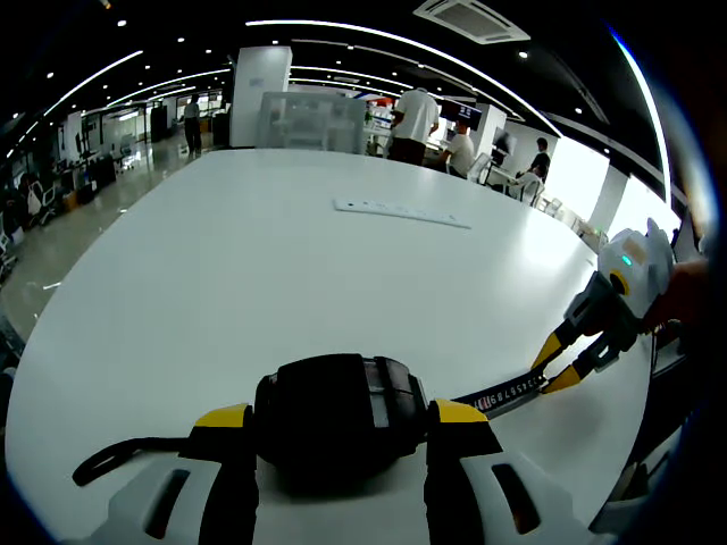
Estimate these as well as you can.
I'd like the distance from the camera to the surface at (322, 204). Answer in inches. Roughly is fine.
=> About 16 inches from the camera.
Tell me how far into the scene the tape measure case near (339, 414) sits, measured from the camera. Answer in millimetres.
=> I'd say 74 millimetres.
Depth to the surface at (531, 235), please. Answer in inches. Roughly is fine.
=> I'd estimate 23 inches.
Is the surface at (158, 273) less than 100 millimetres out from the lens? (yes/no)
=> no
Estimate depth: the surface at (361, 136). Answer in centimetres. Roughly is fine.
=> The camera is 91 centimetres from the surface at (361, 136).
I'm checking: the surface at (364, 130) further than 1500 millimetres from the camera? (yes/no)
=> no
